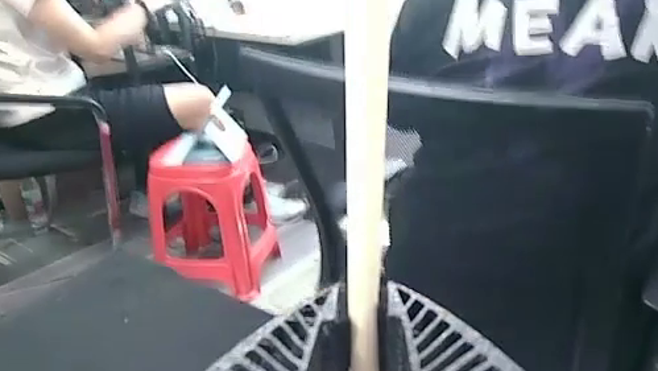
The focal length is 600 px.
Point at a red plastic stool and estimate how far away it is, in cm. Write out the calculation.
Location: (216, 184)
Endpoints: (149, 221), (269, 221)
Size in the image = 269 - 149 = 120 px
Actual size: about 27.2 cm
Distance from the camera = focal length * actual size / size in the image = 600 * 27.2 / 120 = 136.0 cm
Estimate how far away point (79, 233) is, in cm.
172.7
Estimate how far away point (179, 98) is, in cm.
139.9
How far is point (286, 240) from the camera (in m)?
1.645
